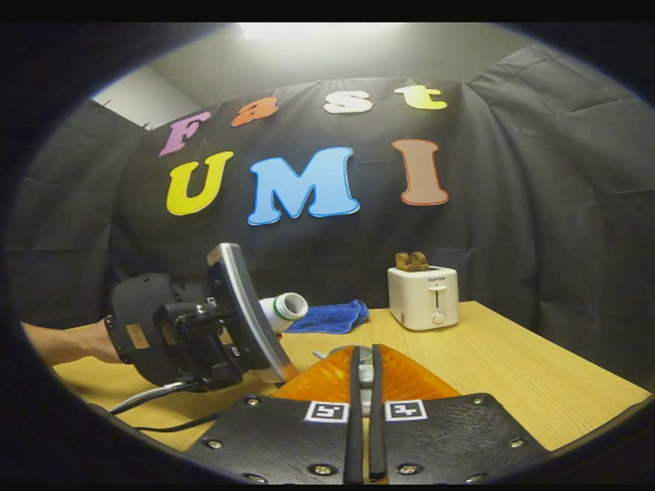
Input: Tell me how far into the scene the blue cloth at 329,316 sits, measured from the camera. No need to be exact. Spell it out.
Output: Fifty-eight centimetres
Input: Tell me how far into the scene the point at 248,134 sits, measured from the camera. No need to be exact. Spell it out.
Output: Eighty-seven centimetres
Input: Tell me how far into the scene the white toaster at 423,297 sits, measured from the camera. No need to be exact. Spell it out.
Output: Forty-five centimetres
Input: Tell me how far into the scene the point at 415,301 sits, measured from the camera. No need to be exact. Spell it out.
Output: Forty-six centimetres
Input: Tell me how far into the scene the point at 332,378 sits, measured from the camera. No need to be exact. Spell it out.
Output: Nine centimetres
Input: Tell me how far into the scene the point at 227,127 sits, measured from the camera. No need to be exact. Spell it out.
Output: Ninety centimetres
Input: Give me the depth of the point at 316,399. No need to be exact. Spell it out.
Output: Seven centimetres
